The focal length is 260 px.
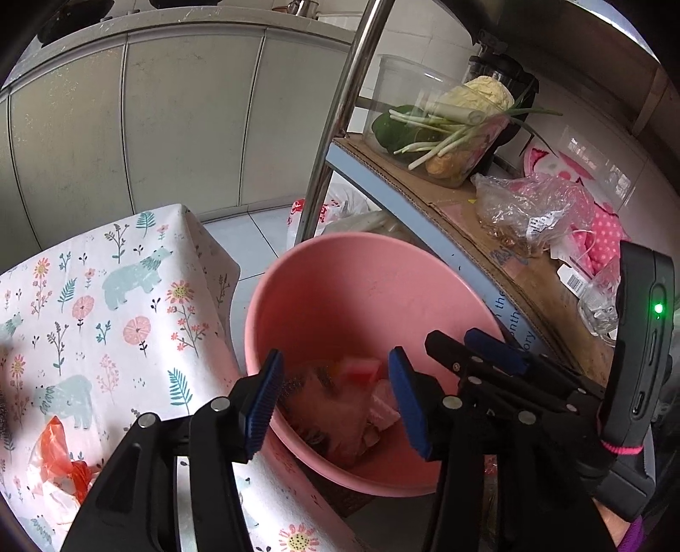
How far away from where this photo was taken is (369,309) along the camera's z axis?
1.018ft

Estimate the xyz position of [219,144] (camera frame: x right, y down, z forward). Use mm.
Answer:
(-373, -455, 674)

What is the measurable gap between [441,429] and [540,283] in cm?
27.9

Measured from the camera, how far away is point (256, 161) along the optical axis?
807 mm

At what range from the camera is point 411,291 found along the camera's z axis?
28.5cm

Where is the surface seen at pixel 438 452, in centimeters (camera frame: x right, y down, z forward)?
(3.0, 4.9, 6.3)

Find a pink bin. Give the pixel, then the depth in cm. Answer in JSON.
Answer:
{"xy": [323, 297], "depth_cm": 27.1}

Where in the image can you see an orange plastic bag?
[53, 459]

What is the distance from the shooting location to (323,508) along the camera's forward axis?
0.357 feet

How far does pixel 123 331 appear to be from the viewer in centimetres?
13.1

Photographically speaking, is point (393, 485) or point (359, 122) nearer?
point (393, 485)

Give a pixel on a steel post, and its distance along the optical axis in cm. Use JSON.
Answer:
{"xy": [340, 128], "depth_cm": 37.1}

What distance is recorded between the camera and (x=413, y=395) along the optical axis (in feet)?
0.275

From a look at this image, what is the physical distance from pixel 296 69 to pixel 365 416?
0.909 m

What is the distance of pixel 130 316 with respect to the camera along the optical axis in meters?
0.138

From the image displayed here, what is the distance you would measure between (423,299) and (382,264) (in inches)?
2.44

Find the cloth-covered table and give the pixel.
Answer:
(106,305)

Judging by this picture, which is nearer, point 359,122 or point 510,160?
point 359,122

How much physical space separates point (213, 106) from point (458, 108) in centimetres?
67.1

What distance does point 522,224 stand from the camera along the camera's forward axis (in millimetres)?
234

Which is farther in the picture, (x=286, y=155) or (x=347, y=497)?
(x=286, y=155)
